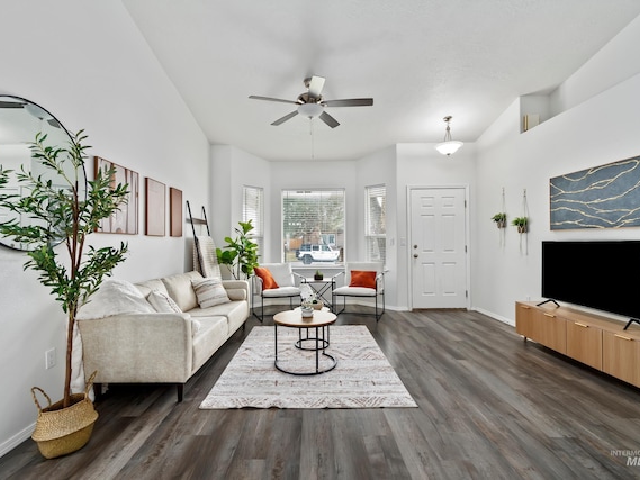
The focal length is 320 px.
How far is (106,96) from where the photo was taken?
2.73 metres

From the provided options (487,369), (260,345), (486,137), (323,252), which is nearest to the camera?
(487,369)

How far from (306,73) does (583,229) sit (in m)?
3.43

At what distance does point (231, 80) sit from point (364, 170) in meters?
3.13

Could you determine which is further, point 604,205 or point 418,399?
point 604,205

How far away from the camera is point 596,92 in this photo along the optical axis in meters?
3.54

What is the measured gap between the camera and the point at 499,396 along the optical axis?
2.52m

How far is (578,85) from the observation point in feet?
12.5

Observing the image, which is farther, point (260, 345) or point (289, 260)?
point (289, 260)

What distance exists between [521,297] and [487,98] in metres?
2.72

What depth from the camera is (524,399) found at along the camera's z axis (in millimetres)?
2468

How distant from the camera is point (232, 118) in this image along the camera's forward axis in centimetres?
465

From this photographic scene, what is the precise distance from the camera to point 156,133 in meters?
3.62

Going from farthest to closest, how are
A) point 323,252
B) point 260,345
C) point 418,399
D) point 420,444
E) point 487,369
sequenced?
point 323,252 > point 260,345 > point 487,369 > point 418,399 > point 420,444

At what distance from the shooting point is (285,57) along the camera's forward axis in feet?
11.0

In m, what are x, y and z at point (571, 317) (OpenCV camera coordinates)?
(2.43, 0.75, 3.18)

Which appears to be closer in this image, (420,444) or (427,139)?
(420,444)

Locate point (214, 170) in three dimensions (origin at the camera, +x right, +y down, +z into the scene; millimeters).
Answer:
(-1856, -1221, 5542)

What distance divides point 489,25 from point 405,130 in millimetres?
2103

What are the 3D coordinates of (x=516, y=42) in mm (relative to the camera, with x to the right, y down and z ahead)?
(2001, -2019, 3328)

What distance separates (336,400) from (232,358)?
1368 mm

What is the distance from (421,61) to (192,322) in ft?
11.6

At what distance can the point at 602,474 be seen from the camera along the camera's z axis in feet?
5.48
